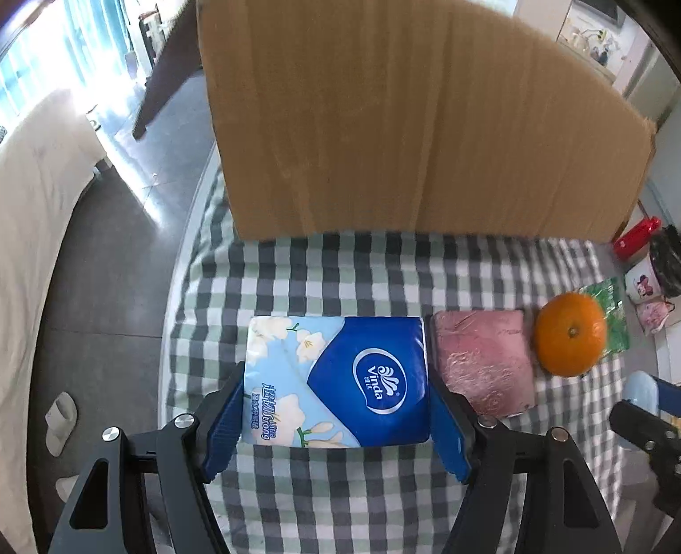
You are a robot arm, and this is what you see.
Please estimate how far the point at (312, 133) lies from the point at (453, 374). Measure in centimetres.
The distance is about 13 centimetres.
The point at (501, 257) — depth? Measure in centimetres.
Approximately 17 centimetres.
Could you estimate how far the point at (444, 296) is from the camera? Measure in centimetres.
Looks like 15 centimetres.
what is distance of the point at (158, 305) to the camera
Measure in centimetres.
66 centimetres or so.
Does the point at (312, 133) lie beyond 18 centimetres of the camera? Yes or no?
no
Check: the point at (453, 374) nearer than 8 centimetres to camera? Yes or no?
no
